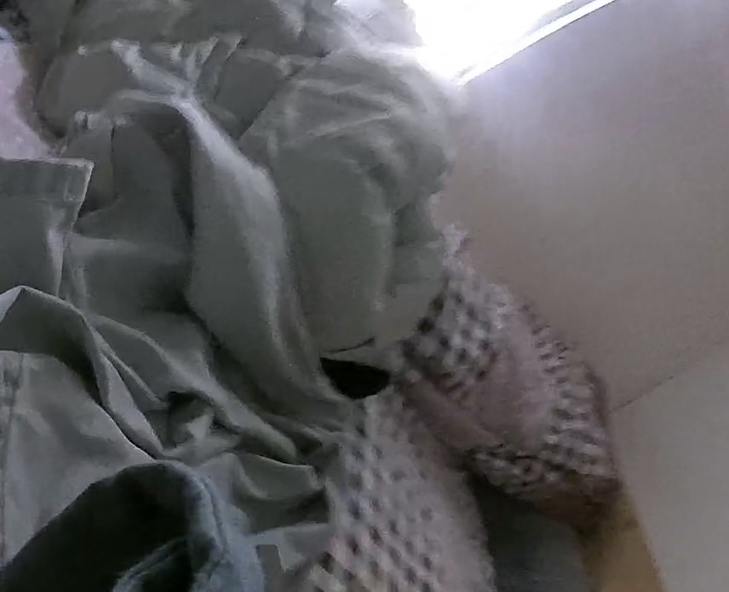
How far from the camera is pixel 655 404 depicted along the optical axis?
159.9 centimetres

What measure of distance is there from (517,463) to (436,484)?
0.27 meters

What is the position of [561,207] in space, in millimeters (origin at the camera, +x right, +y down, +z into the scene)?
(554, -265, 1383)

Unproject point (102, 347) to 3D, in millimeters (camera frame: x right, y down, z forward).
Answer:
(-158, 27, 291)

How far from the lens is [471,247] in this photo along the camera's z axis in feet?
4.66

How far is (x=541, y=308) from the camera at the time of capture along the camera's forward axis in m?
1.51

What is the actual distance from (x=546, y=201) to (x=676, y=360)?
30.69 inches

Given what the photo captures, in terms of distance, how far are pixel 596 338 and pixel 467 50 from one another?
91.8cm

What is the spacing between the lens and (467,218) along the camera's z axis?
1387 mm

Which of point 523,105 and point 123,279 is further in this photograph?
point 523,105

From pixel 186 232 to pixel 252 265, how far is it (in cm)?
5.8

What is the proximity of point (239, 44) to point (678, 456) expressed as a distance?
157.6 cm

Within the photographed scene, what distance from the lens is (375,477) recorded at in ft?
2.22

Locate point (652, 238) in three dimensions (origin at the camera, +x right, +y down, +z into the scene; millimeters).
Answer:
(885, -224, 1425)

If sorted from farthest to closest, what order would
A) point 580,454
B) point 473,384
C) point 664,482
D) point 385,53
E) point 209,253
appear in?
point 664,482 → point 580,454 → point 473,384 → point 385,53 → point 209,253

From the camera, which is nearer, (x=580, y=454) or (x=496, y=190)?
(x=580, y=454)

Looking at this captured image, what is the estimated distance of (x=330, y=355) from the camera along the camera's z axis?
1.845 ft

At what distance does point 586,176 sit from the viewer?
1349mm

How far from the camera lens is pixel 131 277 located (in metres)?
0.35

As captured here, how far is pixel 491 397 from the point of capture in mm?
1024

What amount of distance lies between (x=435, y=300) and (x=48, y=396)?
74.6 cm

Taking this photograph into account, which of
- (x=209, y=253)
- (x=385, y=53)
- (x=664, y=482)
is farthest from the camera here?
(x=664, y=482)

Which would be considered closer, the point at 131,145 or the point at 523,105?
the point at 131,145
